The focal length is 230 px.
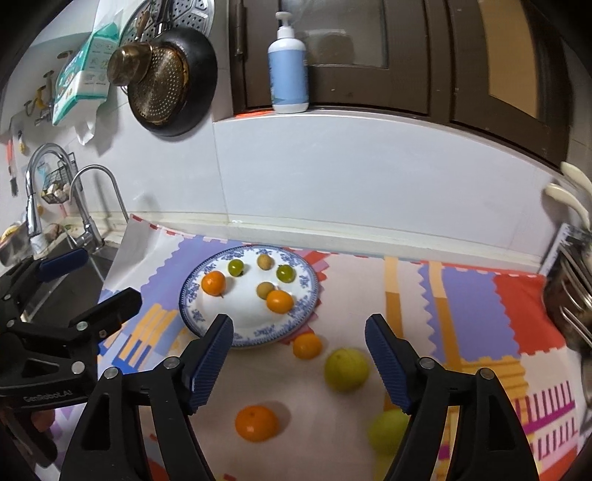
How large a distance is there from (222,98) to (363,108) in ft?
0.820

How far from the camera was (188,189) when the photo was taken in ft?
1.392

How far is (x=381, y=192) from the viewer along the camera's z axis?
33.9cm

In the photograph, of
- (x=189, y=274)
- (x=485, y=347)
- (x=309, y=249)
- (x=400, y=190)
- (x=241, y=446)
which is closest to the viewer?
(x=241, y=446)

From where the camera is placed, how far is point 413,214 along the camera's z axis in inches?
13.58

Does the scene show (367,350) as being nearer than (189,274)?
Yes

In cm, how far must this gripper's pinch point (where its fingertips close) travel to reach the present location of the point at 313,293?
19.9

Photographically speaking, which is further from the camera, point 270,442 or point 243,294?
point 243,294

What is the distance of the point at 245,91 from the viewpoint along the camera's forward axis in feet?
1.120

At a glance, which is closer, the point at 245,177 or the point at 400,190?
the point at 400,190

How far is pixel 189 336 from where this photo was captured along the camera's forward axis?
0.277 meters

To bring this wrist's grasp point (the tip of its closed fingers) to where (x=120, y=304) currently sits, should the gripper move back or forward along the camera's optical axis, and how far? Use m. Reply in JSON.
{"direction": "back", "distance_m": 0.035}

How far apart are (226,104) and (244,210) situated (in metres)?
0.212

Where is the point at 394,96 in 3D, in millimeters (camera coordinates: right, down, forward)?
(159, -265, 291)

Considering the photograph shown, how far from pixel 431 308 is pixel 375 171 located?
0.229 m

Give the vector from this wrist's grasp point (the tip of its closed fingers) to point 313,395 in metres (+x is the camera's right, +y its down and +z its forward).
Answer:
(0.015, 0.118, 0.087)

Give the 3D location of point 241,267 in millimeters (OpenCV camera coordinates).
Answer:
(-94, 21, 367)

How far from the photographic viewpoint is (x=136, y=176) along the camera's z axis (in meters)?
0.432

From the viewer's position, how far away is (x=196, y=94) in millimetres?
272

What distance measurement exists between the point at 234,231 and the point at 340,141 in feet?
0.864

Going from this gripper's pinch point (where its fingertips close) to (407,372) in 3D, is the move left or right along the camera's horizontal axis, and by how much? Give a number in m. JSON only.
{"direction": "right", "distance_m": 0.038}

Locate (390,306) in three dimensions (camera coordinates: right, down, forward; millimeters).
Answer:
(134, 77, 312)

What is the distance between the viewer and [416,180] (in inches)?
12.17

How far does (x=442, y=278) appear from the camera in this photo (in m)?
0.344

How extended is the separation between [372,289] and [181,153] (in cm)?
43.2

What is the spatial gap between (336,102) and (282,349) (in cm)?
39.2

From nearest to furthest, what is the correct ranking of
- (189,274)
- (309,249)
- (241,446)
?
(241,446)
(189,274)
(309,249)
